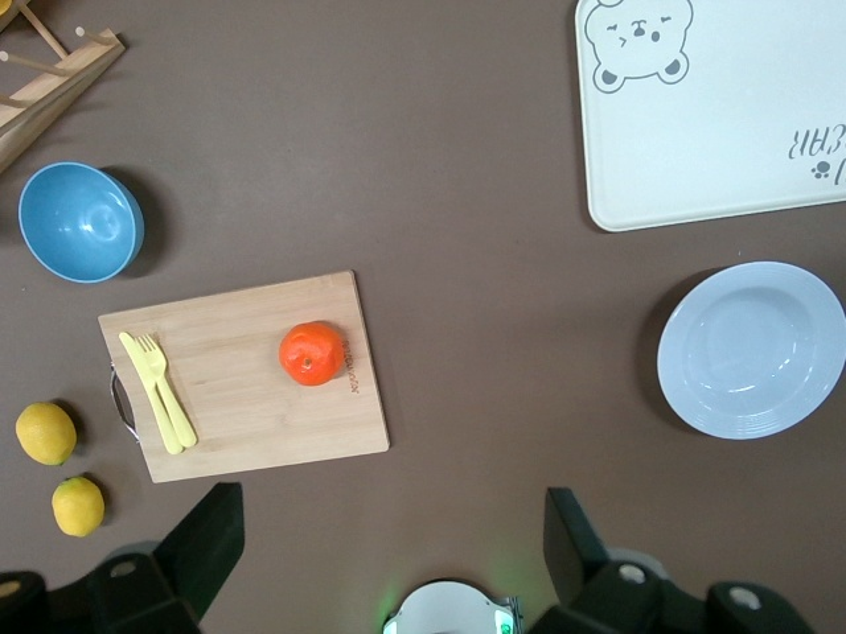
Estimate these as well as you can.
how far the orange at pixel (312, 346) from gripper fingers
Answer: 432 mm
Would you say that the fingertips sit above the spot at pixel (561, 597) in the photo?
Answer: yes
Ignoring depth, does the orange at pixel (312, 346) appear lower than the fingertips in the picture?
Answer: no
